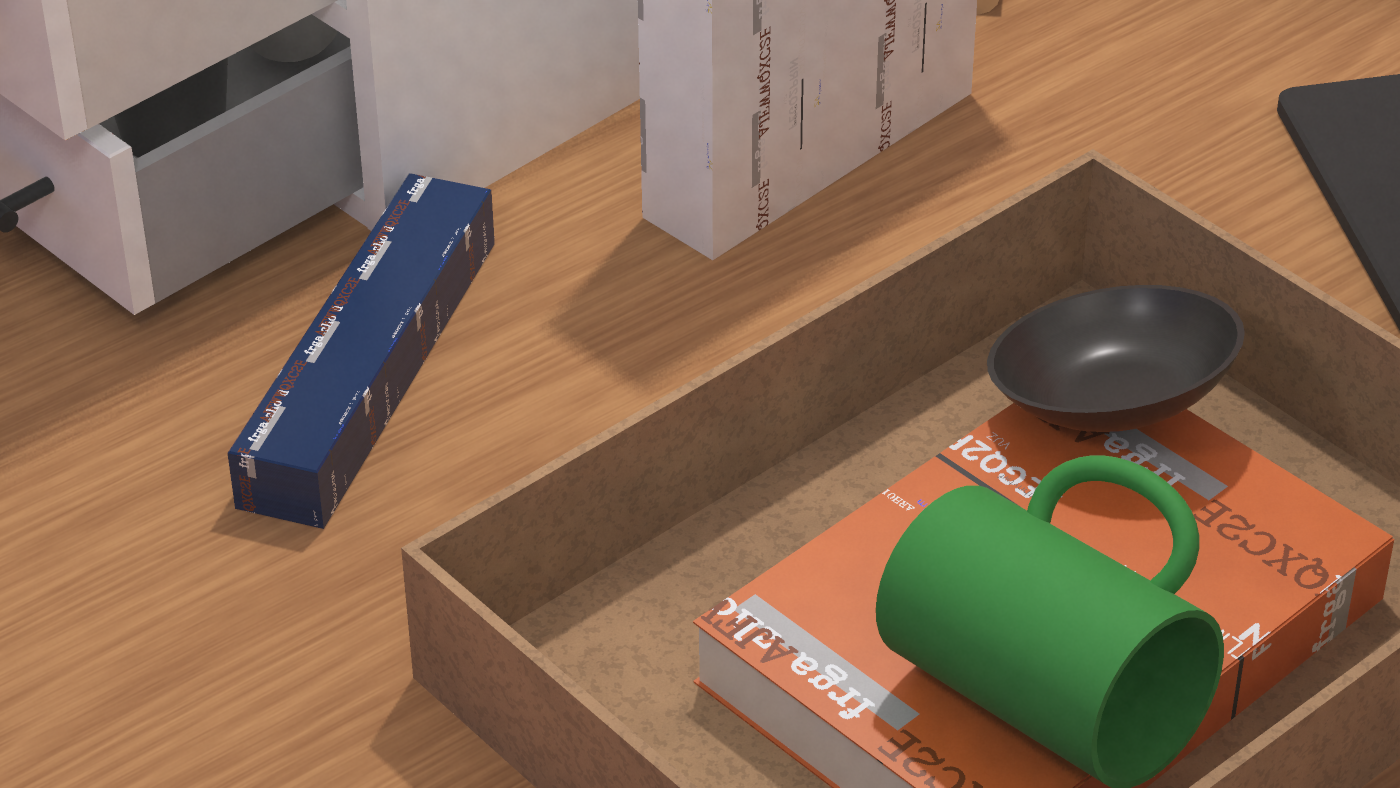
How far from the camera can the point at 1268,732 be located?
120.3 cm

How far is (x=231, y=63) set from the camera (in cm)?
162.9

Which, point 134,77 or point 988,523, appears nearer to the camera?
point 988,523

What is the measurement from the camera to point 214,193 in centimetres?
148.3

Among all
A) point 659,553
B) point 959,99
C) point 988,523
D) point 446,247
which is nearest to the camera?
point 988,523

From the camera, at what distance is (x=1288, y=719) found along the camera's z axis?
47.57 inches

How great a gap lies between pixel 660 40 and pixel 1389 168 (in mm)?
371

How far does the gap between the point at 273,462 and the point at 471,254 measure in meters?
0.182

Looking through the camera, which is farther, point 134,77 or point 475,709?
point 134,77

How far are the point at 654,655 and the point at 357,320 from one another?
22.8 centimetres

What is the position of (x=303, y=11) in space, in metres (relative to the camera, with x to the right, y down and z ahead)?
(-0.182, -0.175, 1.467)

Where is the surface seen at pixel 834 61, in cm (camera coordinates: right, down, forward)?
(6.4, -15.9, 153.2)

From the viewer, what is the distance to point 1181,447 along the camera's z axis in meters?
1.377

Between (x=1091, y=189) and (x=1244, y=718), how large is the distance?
0.291 metres

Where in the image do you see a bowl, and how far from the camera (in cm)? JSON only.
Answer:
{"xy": [1116, 356], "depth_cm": 141.4}

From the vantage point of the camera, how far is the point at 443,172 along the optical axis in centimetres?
155.3

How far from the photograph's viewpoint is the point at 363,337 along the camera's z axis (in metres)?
1.441

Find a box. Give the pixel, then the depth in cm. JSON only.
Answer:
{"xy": [361, 352], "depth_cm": 143.4}

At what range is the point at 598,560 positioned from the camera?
1368mm
